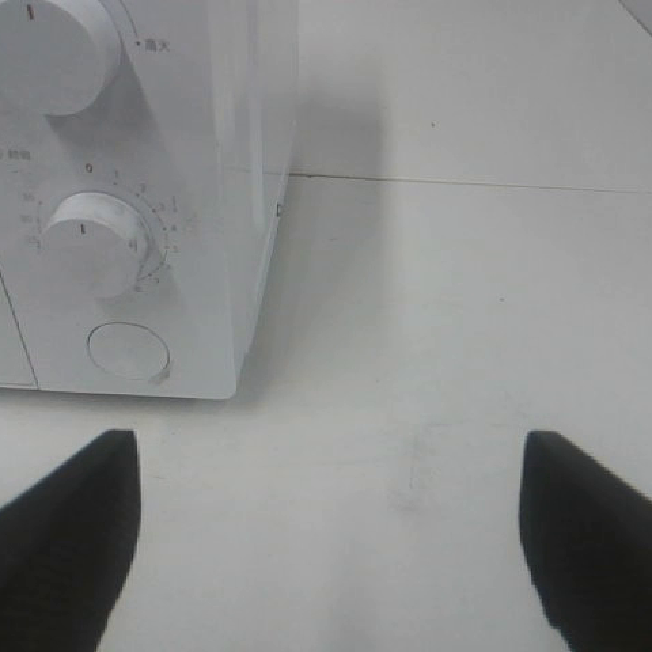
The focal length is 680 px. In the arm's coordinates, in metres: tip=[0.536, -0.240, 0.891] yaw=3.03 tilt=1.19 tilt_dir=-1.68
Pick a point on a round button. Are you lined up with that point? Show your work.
Round button: at (53, 50)
Spot straight below the gripper: below the picture
Offset right in the picture ≈ -0.084 m
Offset up in the picture ≈ 0.135 m
Picture right, in the arm's axes = (cos(yaw), sin(yaw)) = (cos(3.03), sin(3.03)) = (-0.994, 0.111)
Picture up, in the arm's axes = (-sin(yaw), cos(yaw)) = (-0.111, -0.994)
Move = offset right · picture right + offset up · picture up = -0.084 · (-0.994, 0.111) + 0.135 · (-0.111, -0.994) = (0.069, -0.144) m
Goal = tip + move = (0.536, -0.240) + (0.069, -0.144) = (0.605, -0.384) m
Distance to move = √(0.069² + (-0.144)²) = 0.160 m
Lined up (within 0.02 m)? 0.160 ≥ 0.02, so no
